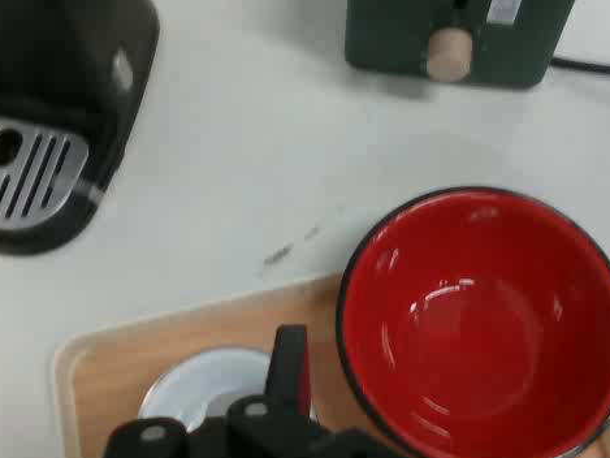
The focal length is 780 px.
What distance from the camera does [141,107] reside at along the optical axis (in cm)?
53.5

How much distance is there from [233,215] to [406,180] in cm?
11.4

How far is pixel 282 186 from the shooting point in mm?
509

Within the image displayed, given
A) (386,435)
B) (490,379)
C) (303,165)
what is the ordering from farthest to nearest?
(303,165) > (490,379) > (386,435)

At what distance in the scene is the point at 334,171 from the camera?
1.682 feet

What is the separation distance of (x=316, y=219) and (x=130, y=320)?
0.129m

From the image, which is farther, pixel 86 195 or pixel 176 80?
pixel 176 80

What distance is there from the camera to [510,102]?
52.9cm

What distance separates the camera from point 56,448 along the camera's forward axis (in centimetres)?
45.0

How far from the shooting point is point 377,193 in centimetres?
50.5

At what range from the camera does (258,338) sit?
0.470 meters

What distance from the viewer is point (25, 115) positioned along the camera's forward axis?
497mm

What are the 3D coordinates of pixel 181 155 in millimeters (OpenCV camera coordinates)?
(-80, -48, 521)

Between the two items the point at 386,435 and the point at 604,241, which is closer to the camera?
the point at 386,435

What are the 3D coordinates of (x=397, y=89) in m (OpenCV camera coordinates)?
(0.063, -0.095, 0.535)

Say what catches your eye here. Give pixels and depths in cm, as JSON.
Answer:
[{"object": "red bowl", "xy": [483, 319], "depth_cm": 45.3}, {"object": "tray", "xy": [151, 348], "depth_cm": 47.0}, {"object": "mug", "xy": [197, 385], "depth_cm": 43.2}]

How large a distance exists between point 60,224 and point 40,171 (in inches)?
1.35
